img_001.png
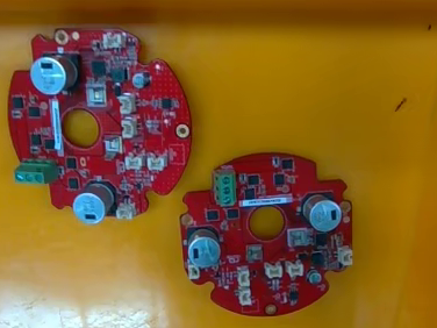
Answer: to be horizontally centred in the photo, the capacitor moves right.
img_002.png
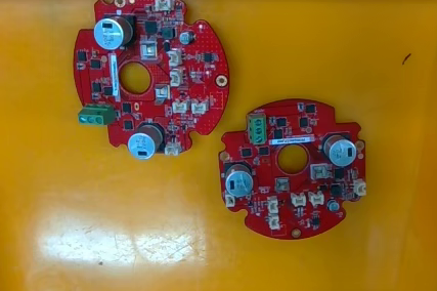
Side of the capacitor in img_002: left.
